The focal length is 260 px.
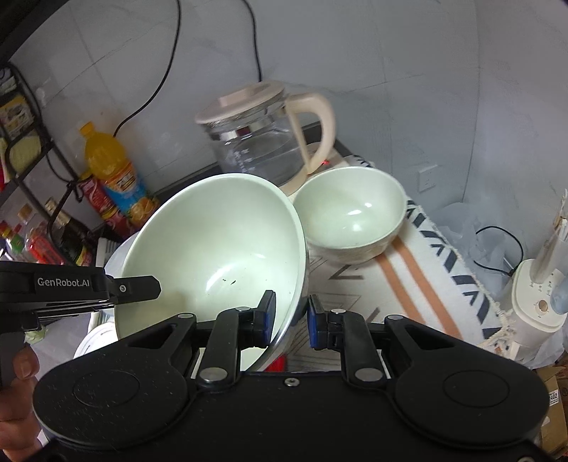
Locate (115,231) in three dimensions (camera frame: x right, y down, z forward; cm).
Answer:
(-38.8, -0.7, 49.4)

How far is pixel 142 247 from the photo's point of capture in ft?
0.571

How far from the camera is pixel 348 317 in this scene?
0.302 feet

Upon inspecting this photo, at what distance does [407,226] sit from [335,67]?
36.9 centimetres

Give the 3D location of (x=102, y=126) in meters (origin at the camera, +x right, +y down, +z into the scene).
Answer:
(-0.381, -0.219, 0.398)

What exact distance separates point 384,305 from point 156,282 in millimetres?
246

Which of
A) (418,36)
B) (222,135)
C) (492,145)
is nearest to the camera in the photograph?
(222,135)

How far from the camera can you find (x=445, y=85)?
55.7 centimetres

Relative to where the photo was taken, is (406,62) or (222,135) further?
(406,62)

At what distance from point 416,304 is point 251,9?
545 mm

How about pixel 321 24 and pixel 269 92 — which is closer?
pixel 269 92

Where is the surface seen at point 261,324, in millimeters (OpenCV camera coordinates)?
(-12, 34, 98)

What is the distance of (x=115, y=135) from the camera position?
424mm

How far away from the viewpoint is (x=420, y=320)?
267mm

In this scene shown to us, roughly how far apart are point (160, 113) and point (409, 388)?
552mm

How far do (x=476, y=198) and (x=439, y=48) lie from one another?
0.591 meters

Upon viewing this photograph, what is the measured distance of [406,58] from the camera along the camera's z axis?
485 mm

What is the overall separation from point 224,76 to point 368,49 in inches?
12.36

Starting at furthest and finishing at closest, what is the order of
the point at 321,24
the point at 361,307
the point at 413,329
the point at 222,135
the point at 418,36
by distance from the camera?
the point at 418,36
the point at 321,24
the point at 222,135
the point at 361,307
the point at 413,329

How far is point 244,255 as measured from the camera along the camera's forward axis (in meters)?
0.199

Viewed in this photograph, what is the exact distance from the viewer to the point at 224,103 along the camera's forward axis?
35.4 centimetres

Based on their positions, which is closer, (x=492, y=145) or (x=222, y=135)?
(x=222, y=135)

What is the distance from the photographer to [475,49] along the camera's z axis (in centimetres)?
48.2
